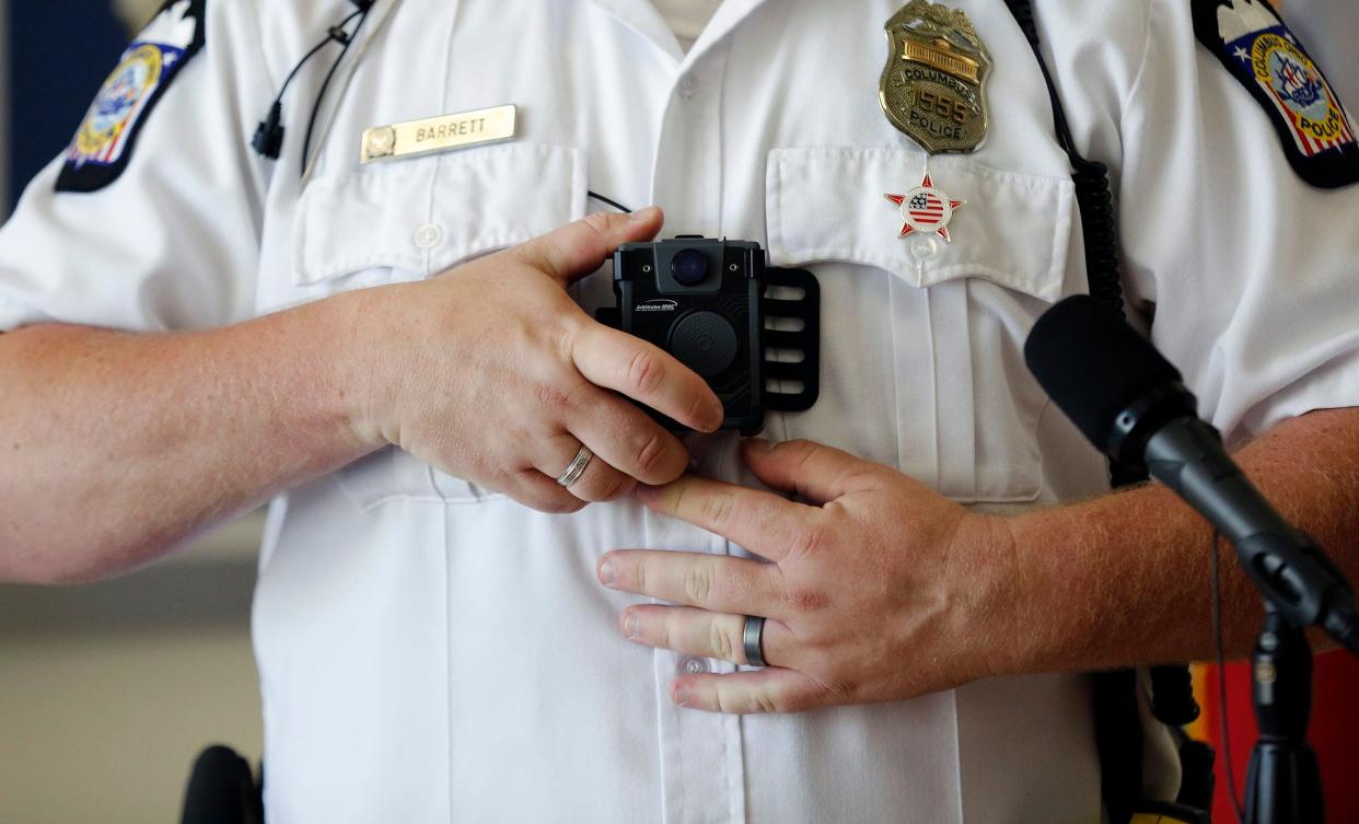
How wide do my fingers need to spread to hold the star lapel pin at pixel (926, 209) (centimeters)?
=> around 2.7 centimeters
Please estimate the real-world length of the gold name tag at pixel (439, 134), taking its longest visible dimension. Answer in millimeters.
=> around 73 millimeters
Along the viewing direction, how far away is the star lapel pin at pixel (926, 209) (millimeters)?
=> around 841 millimeters
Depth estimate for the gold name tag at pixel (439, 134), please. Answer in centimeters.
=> around 86.1 centimeters
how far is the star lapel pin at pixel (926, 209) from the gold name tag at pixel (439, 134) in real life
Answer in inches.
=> around 9.1 inches
